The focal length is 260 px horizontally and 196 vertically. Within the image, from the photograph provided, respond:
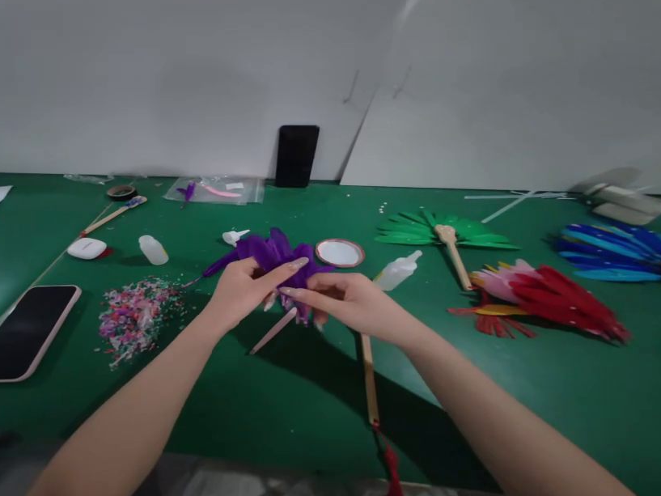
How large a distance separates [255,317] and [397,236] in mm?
314

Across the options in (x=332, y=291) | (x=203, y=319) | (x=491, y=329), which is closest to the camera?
(x=203, y=319)

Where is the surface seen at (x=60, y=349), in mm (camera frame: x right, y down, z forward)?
(-314, 166, 228)

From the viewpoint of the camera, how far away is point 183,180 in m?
0.524

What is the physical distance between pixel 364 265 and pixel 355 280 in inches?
7.15

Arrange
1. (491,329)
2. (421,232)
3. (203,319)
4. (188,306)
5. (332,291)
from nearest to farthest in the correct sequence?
(203,319) < (332,291) < (188,306) < (491,329) < (421,232)

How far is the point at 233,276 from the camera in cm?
23.8

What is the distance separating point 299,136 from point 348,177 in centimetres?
16.9

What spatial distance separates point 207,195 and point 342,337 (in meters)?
0.430

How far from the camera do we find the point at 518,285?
1.366ft

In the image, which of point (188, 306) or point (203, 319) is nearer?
point (203, 319)

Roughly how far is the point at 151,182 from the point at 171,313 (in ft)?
1.483

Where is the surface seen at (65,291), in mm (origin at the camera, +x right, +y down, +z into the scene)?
(-363, 84, 268)

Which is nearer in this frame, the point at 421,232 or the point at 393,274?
the point at 393,274

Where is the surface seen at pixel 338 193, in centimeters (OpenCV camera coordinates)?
(1.4, -15.8, 59.1)

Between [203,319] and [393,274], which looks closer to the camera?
[203,319]

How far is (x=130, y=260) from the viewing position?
1.111ft

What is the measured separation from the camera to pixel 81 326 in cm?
25.2

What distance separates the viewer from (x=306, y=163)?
54.6cm

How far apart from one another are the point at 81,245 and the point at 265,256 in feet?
1.091

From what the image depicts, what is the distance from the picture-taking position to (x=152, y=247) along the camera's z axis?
318 millimetres

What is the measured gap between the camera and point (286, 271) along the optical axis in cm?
25.2

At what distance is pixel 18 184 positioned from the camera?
40.9 centimetres
